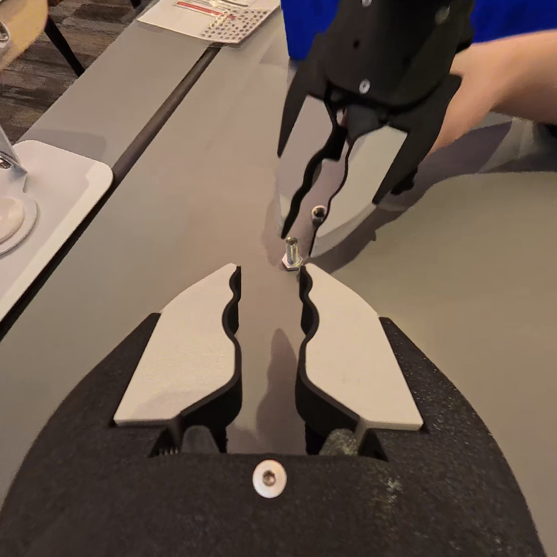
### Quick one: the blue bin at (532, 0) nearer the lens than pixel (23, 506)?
No.

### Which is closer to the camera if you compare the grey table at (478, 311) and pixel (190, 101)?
The grey table at (478, 311).

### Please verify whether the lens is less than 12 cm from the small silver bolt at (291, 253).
No.

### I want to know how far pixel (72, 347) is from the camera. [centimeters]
Approximately 23.7 cm.

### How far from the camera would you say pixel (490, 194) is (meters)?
Approximately 0.264 m.

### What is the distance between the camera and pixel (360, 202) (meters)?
Approximately 0.178 m.

